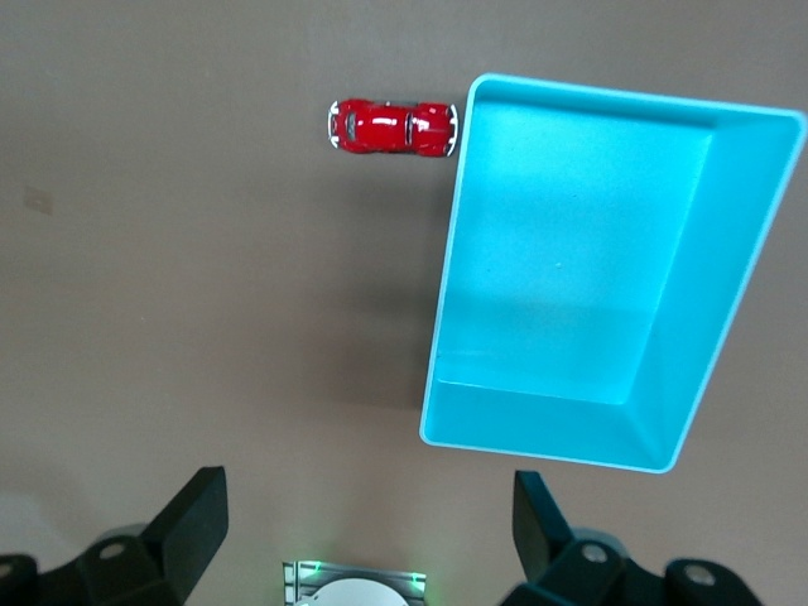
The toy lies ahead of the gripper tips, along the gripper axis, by 10.9 in.
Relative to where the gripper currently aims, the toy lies 0.1 in to the right and 7.2 in up.
